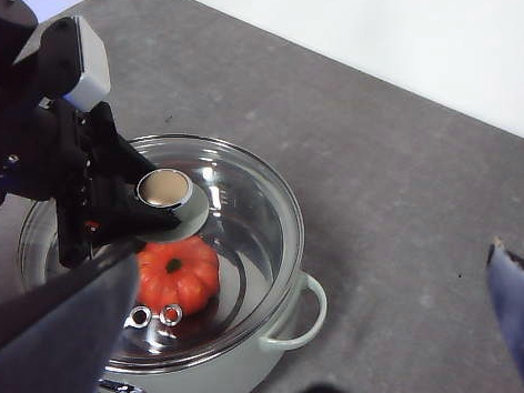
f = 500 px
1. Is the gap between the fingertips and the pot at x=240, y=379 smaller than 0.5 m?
yes
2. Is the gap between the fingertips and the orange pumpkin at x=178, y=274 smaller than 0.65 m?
yes
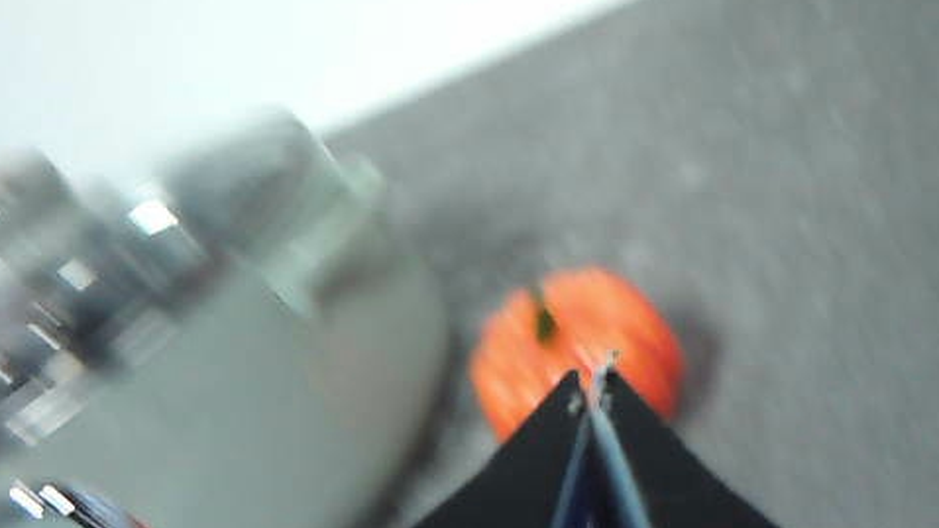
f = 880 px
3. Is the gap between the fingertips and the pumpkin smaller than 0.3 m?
yes
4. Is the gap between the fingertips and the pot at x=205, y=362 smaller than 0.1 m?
no
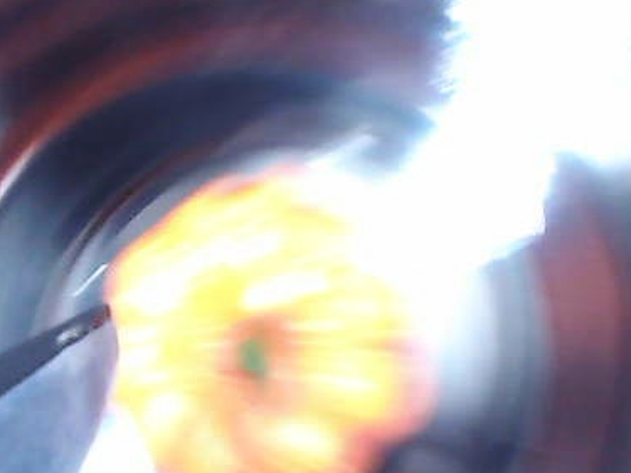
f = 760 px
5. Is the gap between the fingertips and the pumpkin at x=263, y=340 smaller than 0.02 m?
no
